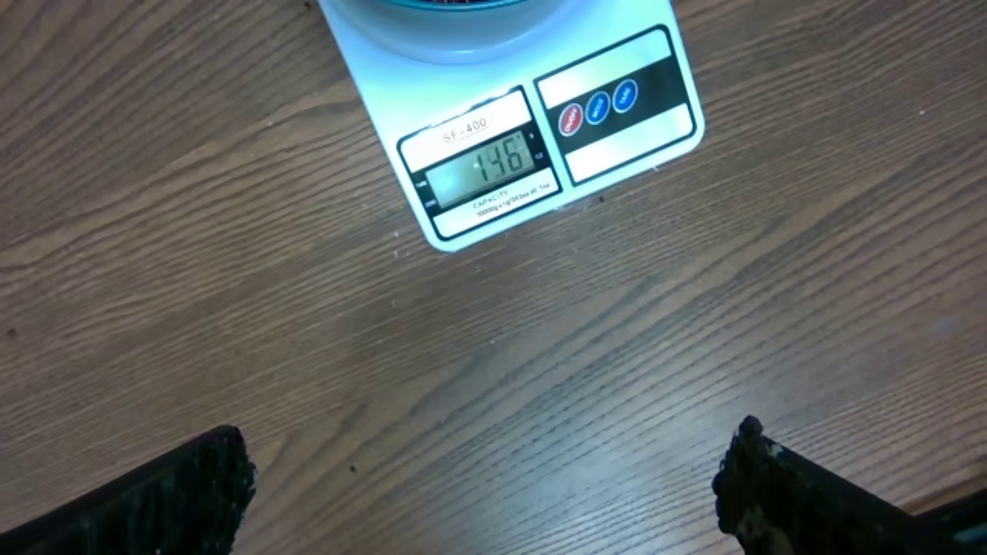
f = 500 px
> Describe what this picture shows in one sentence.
A white digital kitchen scale with a bowl-like container on it sits on a brown wood-grain table, with two dark gripper fingers visible at the bottom corners.
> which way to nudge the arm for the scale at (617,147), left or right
Confirmed: right.
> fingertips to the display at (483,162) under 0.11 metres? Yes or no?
No.
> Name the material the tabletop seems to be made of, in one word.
Wood
